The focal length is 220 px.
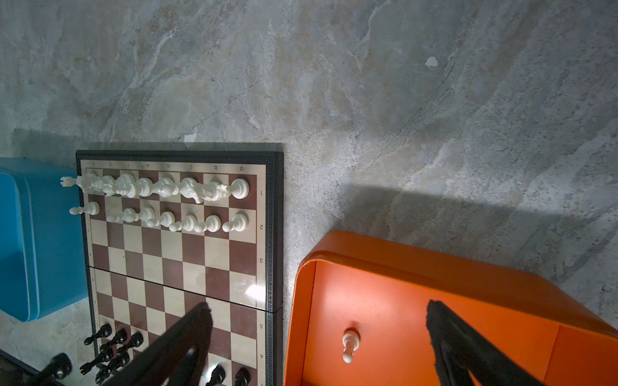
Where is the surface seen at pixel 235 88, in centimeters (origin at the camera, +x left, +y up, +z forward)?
(8.3, 9.6, 21.9)

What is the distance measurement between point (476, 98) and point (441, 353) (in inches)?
6.28

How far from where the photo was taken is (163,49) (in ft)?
0.793

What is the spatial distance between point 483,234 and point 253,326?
0.221 metres

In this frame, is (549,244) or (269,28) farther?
(269,28)

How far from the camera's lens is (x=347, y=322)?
202 mm

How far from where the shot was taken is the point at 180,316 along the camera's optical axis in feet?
0.818

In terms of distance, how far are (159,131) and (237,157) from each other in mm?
123

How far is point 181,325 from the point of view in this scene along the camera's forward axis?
0.081 metres

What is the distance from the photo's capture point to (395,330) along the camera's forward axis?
0.189 meters

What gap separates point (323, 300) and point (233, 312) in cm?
9.6

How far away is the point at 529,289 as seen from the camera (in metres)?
0.135

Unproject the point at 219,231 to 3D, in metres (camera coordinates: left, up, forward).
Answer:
(0.100, -0.040, 0.223)

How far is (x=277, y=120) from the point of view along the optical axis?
20.9 cm

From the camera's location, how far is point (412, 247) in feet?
0.592

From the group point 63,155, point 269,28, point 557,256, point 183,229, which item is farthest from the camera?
point 63,155

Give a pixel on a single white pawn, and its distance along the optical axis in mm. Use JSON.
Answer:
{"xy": [349, 344], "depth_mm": 191}

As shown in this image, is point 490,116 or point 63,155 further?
point 63,155
